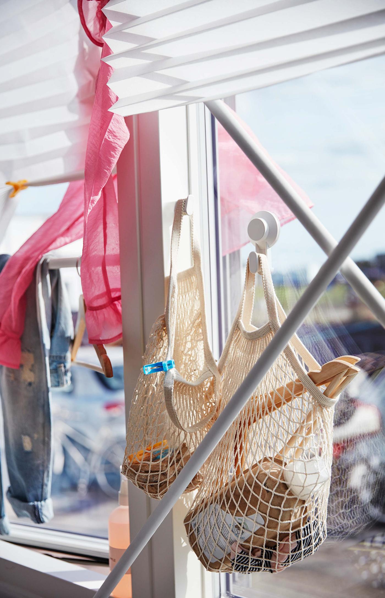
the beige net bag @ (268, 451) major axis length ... 0.6 m
